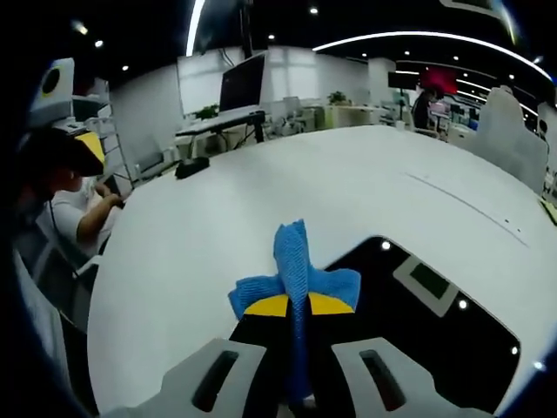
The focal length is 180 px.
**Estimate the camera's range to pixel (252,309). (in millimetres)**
approx. 84 millimetres

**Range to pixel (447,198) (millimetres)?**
approx. 221 millimetres

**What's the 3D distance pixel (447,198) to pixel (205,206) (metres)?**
approx. 0.399 metres

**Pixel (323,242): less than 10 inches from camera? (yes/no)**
yes

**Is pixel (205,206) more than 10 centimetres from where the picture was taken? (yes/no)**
yes

